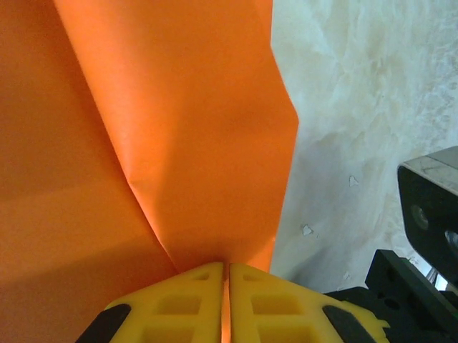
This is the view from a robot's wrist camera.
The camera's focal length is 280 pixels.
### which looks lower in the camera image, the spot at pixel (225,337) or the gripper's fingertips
In the camera image, the spot at pixel (225,337) appears lower than the gripper's fingertips.

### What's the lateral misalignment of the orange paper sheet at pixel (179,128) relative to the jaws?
Around 13 mm left.

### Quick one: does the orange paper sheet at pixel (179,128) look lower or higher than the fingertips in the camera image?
The orange paper sheet at pixel (179,128) is higher in the camera image.

